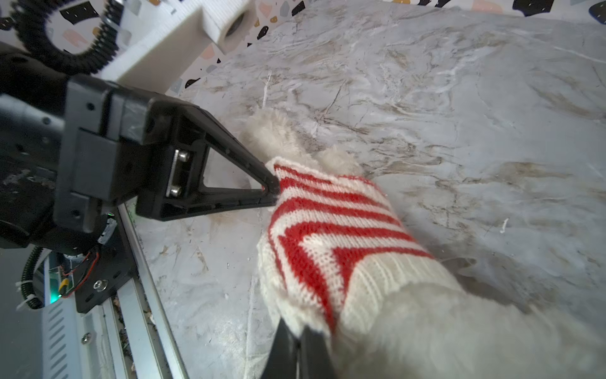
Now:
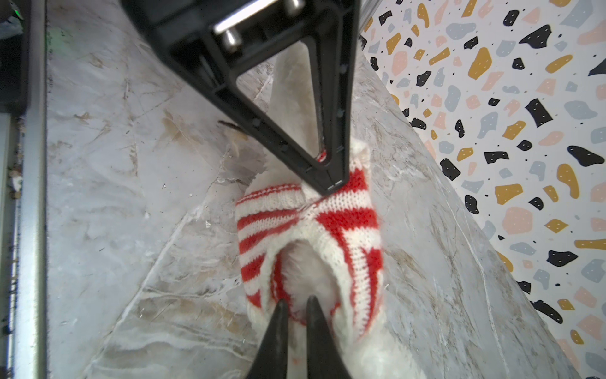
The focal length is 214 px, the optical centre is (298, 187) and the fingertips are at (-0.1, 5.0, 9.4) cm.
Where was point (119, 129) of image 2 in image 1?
[185, 243]
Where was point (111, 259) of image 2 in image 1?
[218, 344]
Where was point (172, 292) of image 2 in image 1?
[269, 351]
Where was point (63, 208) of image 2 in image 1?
[178, 323]
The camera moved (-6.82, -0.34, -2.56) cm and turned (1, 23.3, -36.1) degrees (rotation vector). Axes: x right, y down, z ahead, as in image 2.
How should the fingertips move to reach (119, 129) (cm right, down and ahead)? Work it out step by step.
Same point in image 1: (185, 243)
Lens distortion: small
Without the rotation = (185, 243) rotated by (-1, -23.3, 36.1) degrees = (17, 126)
Shift in x = 17 - 119 = -102 px
Pixels from centre = 17 - 298 = -281 px
Depth = (focal length × move right - pixels from centre × move ahead) / shift = (214 × (-6.82) - (-281) × (-2.56)) / (-102) = (-1459.48 - 719.36) / (-102) = -2178.84 / (-102) = 21.4 cm
Right of the camera ≈ -17.9 cm
Down from the camera ≈ -5.4 cm
From the fingertips = (right, down, depth) - fingertips = (-17.9, -5.4, 21.4) - (-0.1, 5.0, 9.4) = (-17.8, -10.4, 12.0) cm
Between the fingers? no
